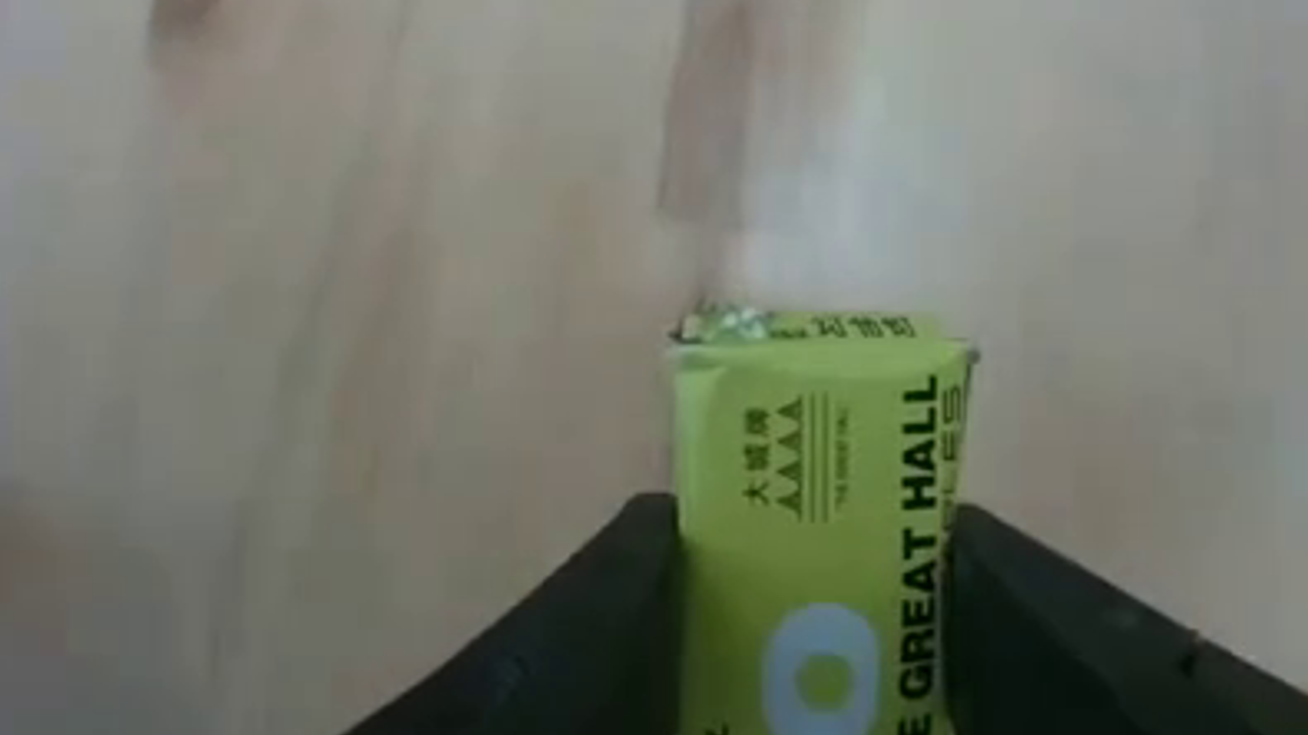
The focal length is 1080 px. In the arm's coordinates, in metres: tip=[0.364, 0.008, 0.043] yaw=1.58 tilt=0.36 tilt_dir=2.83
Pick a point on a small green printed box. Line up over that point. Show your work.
Small green printed box: at (809, 634)
Going straight down, the gripper lands at: (810, 551)
Error right in the picture ~ -0.003 m
Error up in the picture ~ -0.005 m
Picture right, in the arm's axes = (cos(yaw), sin(yaw)) = (cos(1.58), sin(1.58)) = (-0.009, 1.000)
Picture up, in the arm's axes = (-sin(yaw), cos(yaw)) = (-1.000, -0.009)
Move = error right * picture right + error up * picture up = -0.003 * (-0.009, 1.000) + (-0.005) * (-1.000, -0.009) = (0.005, -0.003) m
Target = tip + move = (0.364, 0.008) + (0.005, -0.003) = (0.369, 0.005) m
Length of the move = sqrt(0.005**2 + (-0.003)**2) = 0.006 m
Lined up already (within 0.02 m)? 0.006 < 0.02, so yes
